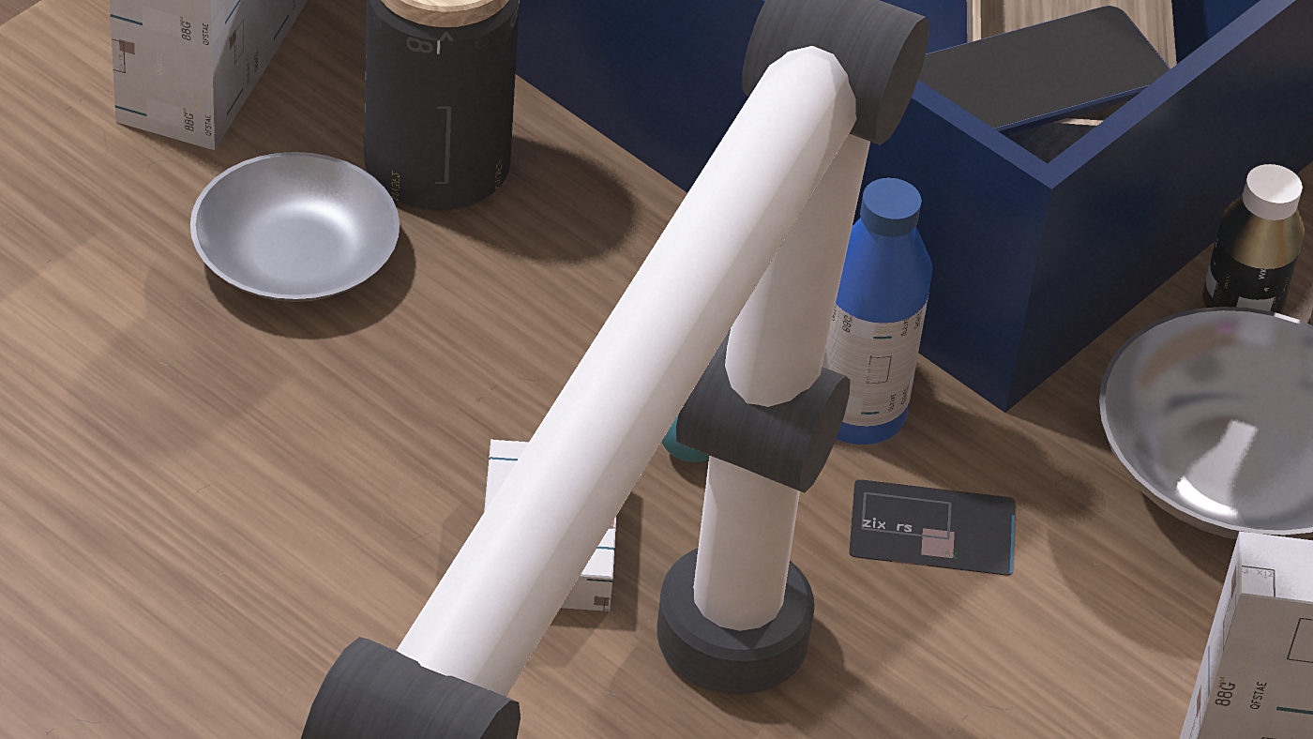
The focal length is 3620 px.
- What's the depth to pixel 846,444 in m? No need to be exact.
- 1.9 m
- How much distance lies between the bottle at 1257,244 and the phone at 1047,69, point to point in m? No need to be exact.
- 0.2 m
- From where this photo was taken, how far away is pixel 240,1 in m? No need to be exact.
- 2.0 m
